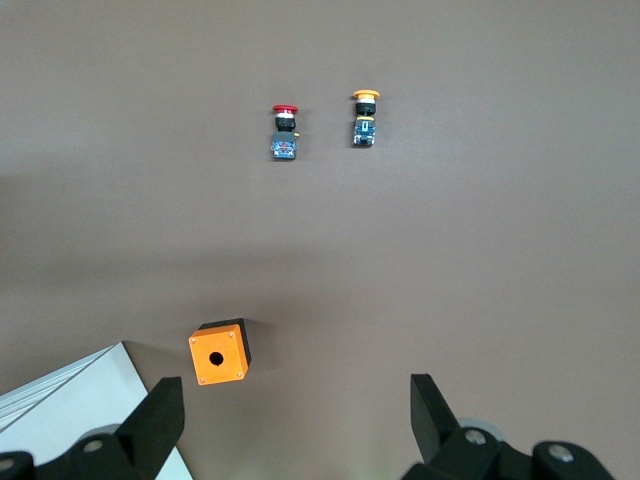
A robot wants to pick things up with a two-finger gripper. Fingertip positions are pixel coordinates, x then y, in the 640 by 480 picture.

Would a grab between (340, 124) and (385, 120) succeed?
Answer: Yes

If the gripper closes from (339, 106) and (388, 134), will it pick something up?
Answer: Yes

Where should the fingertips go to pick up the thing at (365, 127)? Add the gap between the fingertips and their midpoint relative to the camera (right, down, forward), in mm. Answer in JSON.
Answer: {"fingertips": [[349, 119], [380, 119]], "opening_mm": 47, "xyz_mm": [65, -185, 586]}

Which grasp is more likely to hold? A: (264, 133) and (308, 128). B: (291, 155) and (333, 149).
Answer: A

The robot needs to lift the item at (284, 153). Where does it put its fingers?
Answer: [[268, 132], [305, 133]]

